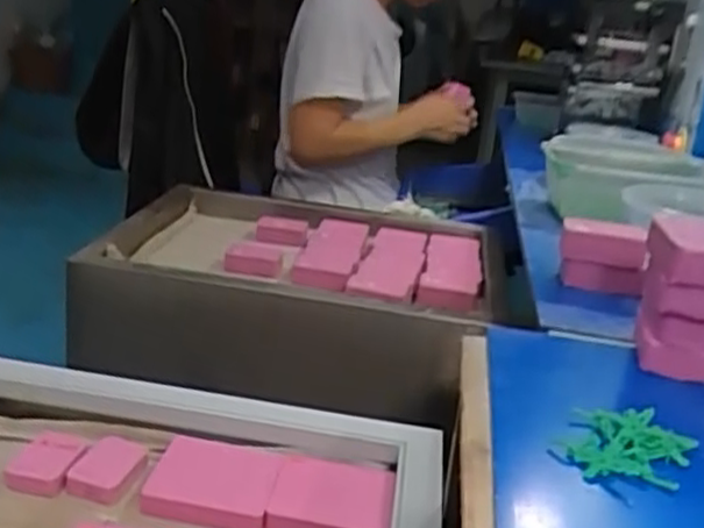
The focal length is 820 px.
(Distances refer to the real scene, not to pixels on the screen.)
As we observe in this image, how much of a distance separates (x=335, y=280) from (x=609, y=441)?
55.9 cm

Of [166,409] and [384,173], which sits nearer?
[166,409]

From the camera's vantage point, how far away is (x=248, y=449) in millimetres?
743

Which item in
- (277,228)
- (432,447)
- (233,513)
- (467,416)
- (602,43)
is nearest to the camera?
(467,416)

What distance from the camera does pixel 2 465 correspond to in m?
0.70

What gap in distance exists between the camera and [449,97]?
1.39 m

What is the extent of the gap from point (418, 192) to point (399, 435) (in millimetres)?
846

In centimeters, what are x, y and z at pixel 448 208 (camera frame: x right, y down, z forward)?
(18.1, -10.4, 155.5)

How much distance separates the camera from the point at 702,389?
1.846 ft

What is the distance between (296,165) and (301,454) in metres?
0.72

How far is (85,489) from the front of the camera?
671mm

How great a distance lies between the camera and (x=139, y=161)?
1302mm

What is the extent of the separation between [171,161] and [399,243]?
0.41 m

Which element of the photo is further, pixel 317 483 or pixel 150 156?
pixel 150 156

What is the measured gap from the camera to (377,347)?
887mm

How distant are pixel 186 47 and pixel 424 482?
0.83 metres

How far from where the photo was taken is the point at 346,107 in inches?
47.94

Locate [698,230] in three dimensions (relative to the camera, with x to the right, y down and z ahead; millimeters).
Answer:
(230, -22, 560)

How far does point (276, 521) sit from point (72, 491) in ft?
0.57

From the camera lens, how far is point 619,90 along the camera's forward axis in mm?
1311

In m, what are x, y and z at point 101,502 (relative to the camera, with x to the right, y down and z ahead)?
(-0.203, 0.195, 0.660)

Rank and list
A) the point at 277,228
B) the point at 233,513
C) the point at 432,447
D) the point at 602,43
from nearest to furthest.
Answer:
1. the point at 233,513
2. the point at 432,447
3. the point at 277,228
4. the point at 602,43

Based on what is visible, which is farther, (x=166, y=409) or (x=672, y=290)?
(x=166, y=409)
